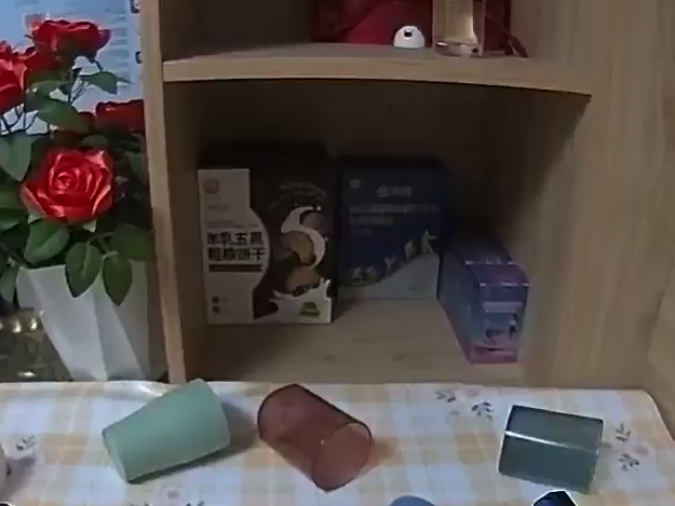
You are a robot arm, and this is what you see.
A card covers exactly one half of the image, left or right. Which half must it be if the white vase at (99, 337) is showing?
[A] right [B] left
A

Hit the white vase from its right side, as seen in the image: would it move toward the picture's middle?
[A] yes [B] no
B

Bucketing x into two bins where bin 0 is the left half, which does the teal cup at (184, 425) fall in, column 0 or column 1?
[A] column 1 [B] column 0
B

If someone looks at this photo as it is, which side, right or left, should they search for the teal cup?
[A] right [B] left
B

